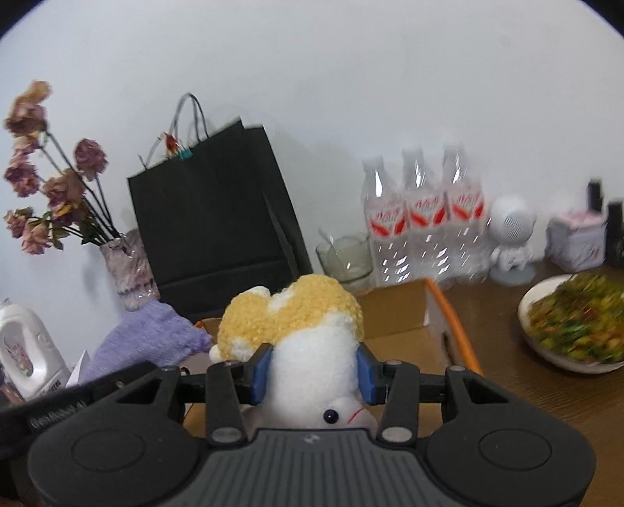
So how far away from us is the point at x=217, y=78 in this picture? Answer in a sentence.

The point at x=217, y=78 has a depth from the camera of 408 mm.

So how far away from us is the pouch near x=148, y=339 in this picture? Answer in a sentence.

The pouch near x=148, y=339 has a depth from the camera of 200 mm.

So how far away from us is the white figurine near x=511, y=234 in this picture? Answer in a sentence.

The white figurine near x=511, y=234 has a depth from the camera of 357 mm.

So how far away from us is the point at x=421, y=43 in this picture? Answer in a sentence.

The point at x=421, y=43 has a depth from the camera of 324 mm.

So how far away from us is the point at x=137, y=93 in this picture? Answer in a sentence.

The point at x=137, y=93 has a depth from the camera of 437 mm.

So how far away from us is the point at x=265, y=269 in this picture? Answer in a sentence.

The point at x=265, y=269 has a depth from the camera of 408 mm.

